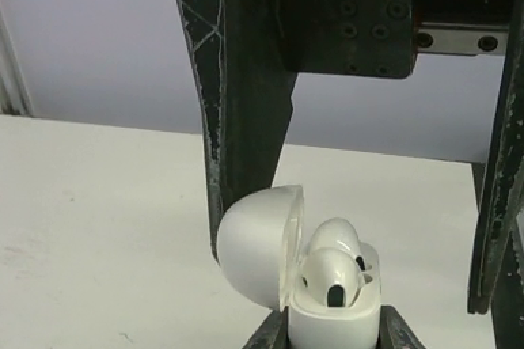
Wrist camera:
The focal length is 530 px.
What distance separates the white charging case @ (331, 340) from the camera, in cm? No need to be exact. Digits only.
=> 11
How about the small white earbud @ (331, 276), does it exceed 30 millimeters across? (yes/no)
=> No
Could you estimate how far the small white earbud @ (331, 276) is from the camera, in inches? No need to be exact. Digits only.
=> 4
